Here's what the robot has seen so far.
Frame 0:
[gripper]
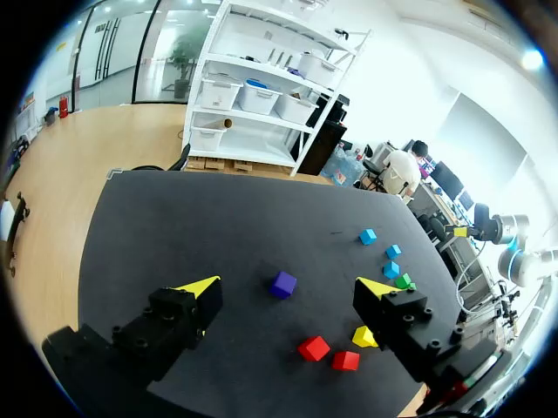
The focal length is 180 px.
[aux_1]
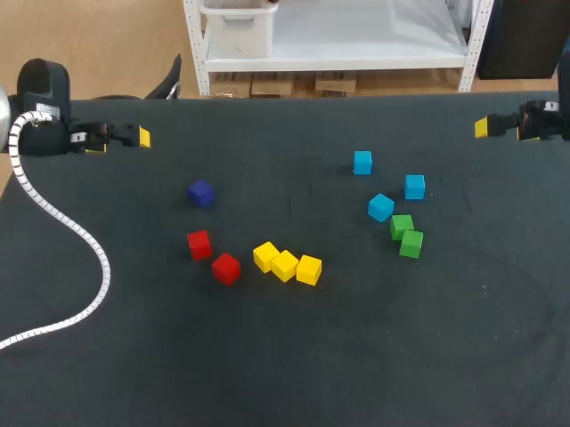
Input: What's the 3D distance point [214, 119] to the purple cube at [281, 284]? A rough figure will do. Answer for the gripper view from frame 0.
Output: about 156cm
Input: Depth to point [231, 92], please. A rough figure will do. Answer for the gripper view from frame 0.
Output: about 104cm
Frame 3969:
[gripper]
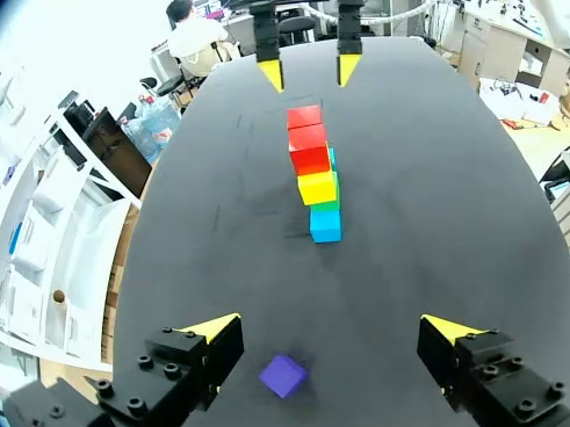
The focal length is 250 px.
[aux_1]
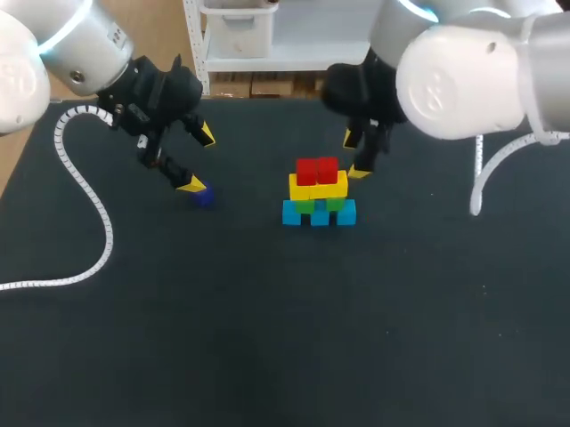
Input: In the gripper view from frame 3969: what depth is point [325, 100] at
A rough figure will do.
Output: about 43cm
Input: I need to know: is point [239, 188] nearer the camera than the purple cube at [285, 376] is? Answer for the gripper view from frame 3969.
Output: nope
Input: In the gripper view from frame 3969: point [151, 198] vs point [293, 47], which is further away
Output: point [293, 47]
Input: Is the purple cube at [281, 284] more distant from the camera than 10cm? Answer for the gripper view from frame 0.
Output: yep
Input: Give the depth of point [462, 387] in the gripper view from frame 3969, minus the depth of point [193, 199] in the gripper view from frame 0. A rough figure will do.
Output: -28cm
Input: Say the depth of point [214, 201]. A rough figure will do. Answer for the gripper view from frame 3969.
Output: about 35cm
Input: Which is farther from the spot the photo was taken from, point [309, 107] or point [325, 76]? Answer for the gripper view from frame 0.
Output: point [309, 107]
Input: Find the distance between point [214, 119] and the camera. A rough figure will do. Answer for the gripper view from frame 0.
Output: about 136cm
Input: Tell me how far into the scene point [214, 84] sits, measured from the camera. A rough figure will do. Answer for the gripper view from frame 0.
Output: about 94cm
